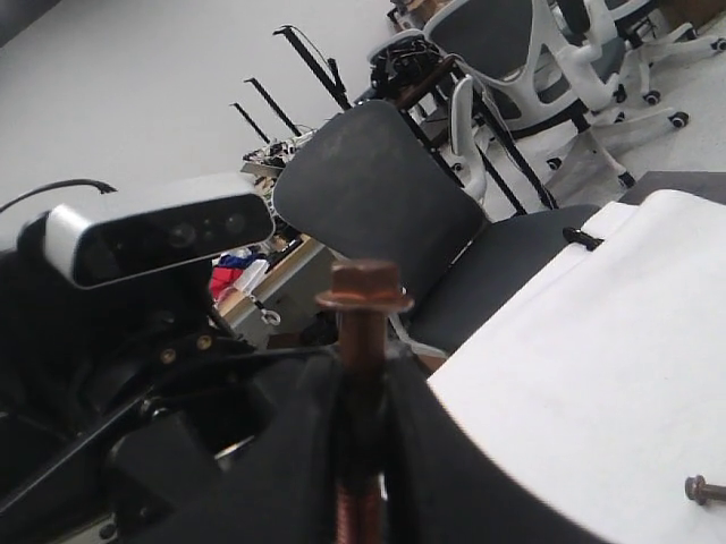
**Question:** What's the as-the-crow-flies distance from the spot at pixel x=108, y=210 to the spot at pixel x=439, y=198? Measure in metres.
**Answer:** 1.543 metres

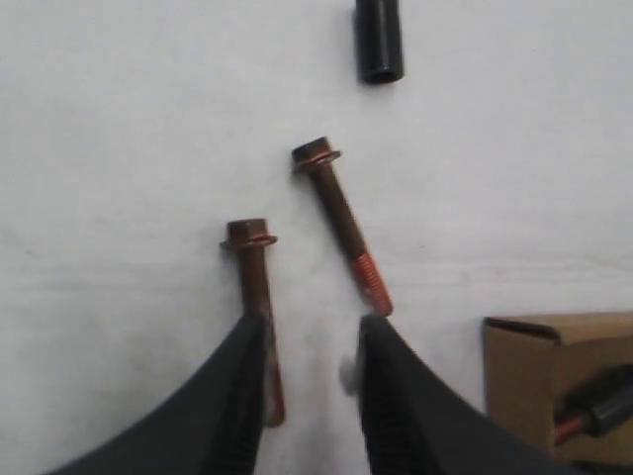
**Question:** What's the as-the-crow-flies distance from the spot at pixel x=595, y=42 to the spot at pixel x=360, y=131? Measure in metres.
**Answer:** 0.143 metres

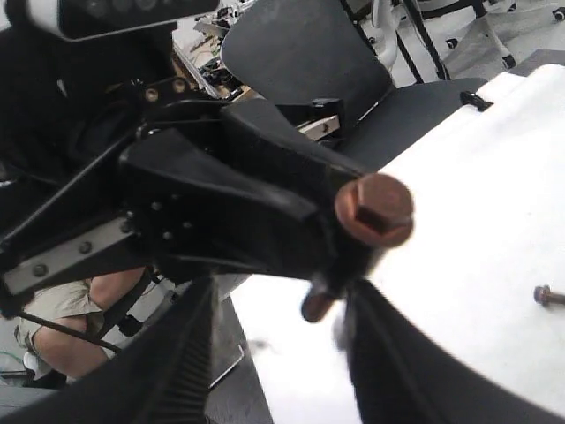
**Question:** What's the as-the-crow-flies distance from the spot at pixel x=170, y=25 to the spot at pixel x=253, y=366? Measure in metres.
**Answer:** 0.491 metres

